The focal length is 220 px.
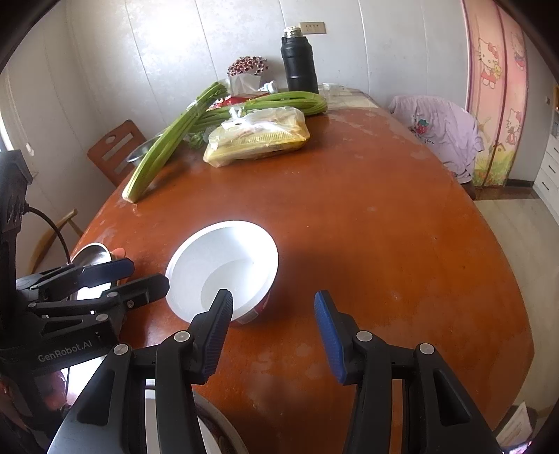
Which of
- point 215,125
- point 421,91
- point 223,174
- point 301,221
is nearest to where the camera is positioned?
point 301,221

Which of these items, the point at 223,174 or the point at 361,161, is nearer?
the point at 361,161

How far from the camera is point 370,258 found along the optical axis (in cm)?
21.7

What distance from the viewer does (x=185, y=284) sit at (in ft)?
0.643

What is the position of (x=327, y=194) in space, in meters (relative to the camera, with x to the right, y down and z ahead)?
(0.074, -0.064, 0.300)

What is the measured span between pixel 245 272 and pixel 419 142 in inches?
18.31

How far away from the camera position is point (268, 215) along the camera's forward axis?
29.2cm

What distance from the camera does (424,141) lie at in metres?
0.885

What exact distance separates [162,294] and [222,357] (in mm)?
87

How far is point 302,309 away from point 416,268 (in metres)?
0.131

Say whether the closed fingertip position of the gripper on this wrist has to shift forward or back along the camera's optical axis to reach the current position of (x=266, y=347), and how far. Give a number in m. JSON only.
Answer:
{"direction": "forward", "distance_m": 0.049}

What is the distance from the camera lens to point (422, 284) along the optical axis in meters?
0.182

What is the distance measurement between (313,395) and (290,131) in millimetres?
405

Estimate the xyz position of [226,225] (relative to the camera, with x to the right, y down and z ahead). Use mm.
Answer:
(-50, -13, 212)

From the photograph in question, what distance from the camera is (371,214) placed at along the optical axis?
260 millimetres

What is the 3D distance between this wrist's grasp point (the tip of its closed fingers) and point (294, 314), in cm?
7.6

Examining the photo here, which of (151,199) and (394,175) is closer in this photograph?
(394,175)

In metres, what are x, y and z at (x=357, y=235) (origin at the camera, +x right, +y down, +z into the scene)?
(0.096, -0.004, 0.242)

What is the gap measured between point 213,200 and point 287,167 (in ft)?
0.462

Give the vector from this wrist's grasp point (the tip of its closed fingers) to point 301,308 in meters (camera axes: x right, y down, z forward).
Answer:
(0.023, 0.030, 0.068)

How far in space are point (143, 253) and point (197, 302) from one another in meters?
0.163

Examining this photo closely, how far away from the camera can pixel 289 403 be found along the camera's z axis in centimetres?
14.0

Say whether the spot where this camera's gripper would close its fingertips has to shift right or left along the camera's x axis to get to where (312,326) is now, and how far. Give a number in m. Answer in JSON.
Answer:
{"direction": "right", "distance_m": 0.032}

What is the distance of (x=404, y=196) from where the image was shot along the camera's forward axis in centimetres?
26.9

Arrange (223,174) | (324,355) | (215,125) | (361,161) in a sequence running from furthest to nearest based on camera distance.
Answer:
(215,125) → (223,174) → (361,161) → (324,355)

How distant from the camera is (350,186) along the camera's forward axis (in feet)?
0.997

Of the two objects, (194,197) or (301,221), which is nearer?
(301,221)
